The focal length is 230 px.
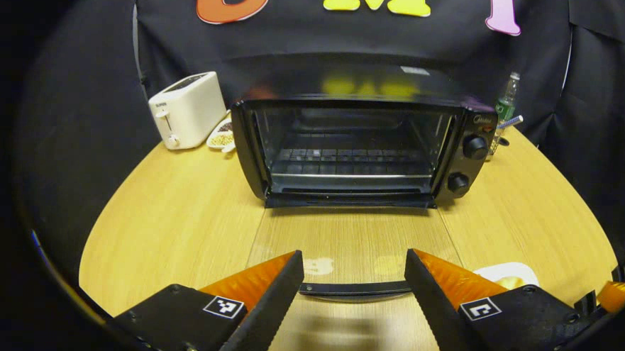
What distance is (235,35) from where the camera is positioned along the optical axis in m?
0.55

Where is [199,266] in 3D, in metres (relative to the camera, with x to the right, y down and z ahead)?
(-0.172, 0.149, 0.277)

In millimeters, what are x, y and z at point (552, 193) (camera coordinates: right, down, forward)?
(487, 59, 265)

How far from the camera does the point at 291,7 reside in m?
0.49

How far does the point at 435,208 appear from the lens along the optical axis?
12.22 inches

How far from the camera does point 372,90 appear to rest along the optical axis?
0.23 meters

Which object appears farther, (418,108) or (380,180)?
(380,180)

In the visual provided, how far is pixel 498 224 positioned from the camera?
0.26 m

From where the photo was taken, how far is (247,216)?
34.5 centimetres

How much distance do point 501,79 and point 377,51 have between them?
0.47 m

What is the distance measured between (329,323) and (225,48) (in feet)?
2.62

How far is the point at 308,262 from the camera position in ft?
0.91

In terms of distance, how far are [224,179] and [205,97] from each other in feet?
0.89

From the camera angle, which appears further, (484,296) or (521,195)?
(521,195)

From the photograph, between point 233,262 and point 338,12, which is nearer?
point 233,262

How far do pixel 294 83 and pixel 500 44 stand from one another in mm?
742

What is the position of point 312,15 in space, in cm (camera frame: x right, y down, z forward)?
(-3.2, -52.3, 50.6)

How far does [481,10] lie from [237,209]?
2.993 feet

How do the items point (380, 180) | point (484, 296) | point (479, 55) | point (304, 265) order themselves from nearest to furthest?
point (484, 296)
point (304, 265)
point (380, 180)
point (479, 55)

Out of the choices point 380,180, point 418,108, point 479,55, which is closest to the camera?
point 418,108

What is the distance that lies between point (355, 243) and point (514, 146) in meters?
0.50

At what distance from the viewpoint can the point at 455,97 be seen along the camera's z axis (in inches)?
8.45

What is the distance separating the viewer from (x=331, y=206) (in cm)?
32.5
